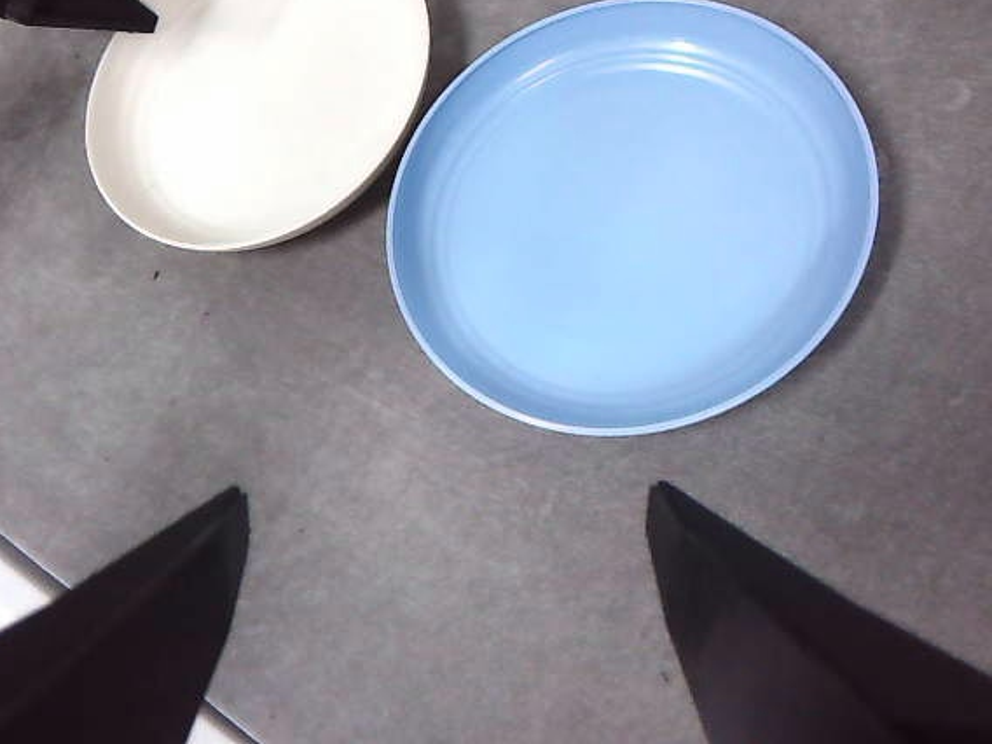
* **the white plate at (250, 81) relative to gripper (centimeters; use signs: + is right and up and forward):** -10.9, 3.8, 35.5
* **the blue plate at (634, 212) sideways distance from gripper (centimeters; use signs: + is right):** 8.2
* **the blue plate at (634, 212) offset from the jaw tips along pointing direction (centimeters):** 23.4
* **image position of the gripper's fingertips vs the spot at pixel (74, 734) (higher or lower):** higher
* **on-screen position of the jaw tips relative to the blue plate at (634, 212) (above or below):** below
